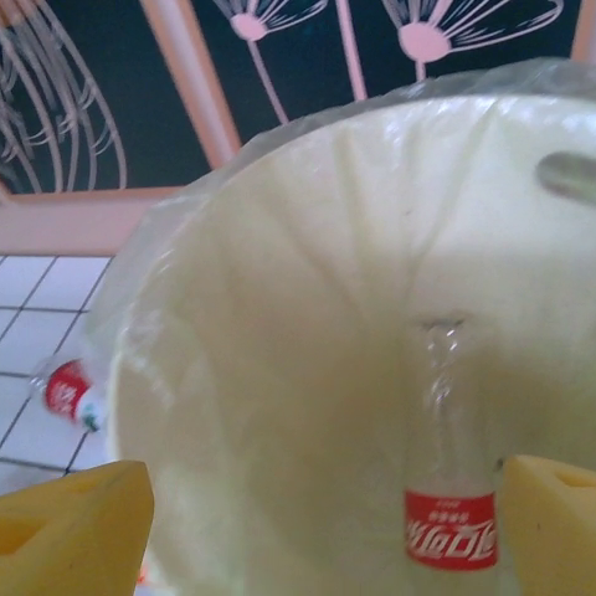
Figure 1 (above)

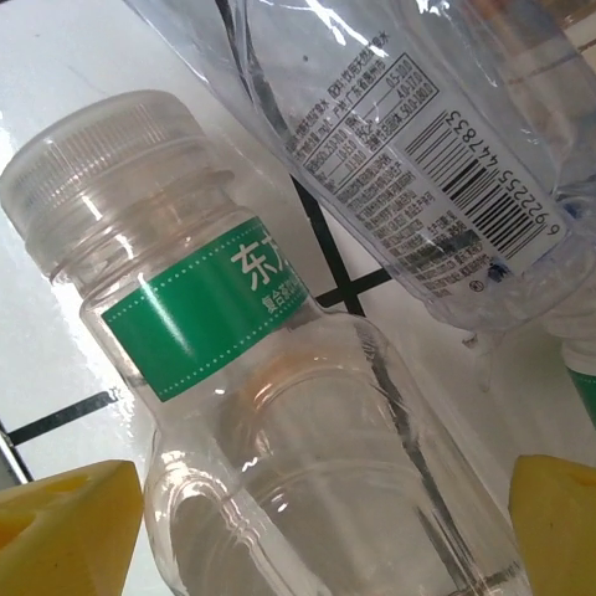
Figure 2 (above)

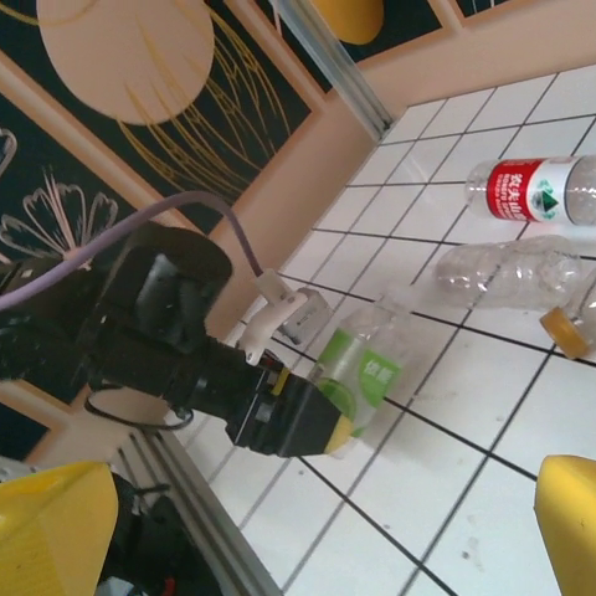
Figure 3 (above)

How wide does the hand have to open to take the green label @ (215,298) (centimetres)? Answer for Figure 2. Just about 2 cm.
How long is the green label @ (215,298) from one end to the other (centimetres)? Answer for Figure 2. 3 cm end to end.
